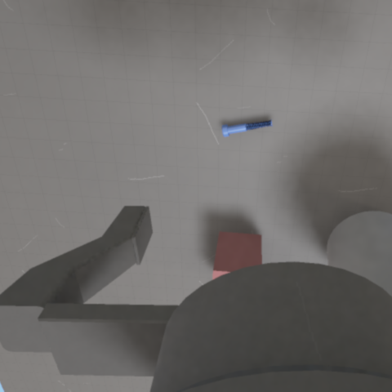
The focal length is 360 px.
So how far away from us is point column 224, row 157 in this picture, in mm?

254 mm.

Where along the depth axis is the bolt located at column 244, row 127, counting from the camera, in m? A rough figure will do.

0.23 m.

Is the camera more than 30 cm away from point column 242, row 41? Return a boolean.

False

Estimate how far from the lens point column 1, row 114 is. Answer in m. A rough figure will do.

0.26 m.

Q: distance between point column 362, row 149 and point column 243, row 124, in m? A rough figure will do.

0.08 m.

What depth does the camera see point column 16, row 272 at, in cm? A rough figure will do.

34 cm.

